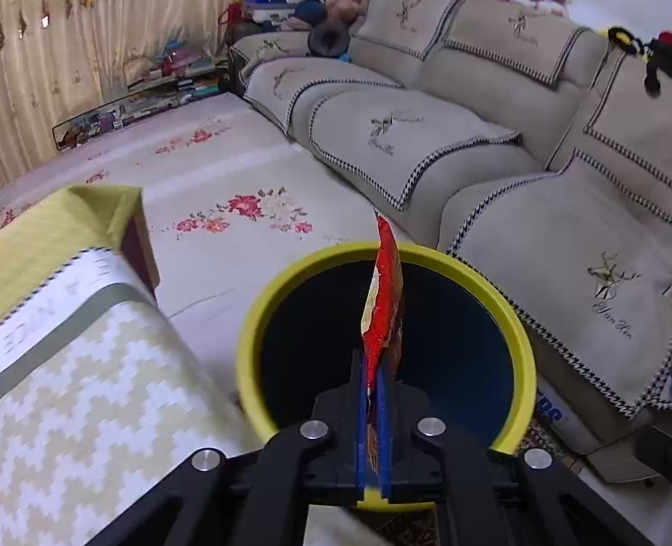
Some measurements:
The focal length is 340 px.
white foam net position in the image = Not visible
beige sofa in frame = Yes
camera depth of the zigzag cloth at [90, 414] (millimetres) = 175
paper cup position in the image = Paper cup not visible
